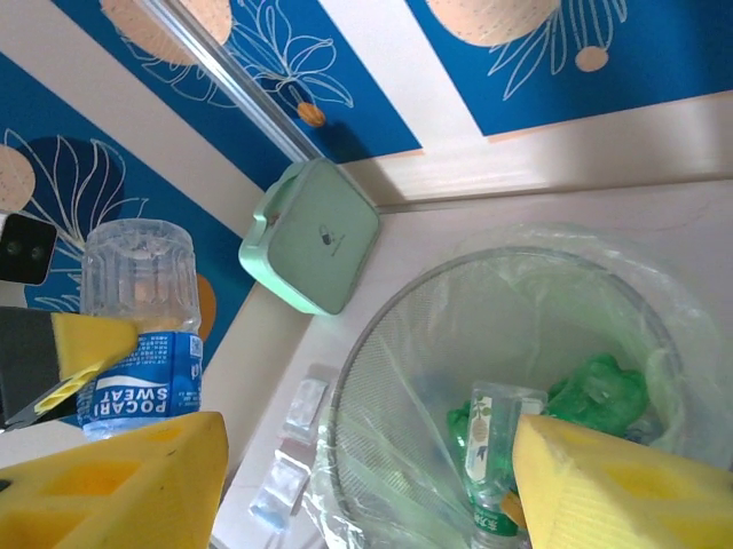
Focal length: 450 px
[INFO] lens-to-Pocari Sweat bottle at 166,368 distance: 24.4 centimeters
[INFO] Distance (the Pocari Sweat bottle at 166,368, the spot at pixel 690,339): 29.2 centimeters
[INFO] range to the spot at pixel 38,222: 28.4 centimeters
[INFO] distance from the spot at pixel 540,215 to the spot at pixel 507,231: 41.6 centimeters
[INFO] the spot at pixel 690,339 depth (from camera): 25.2 centimeters
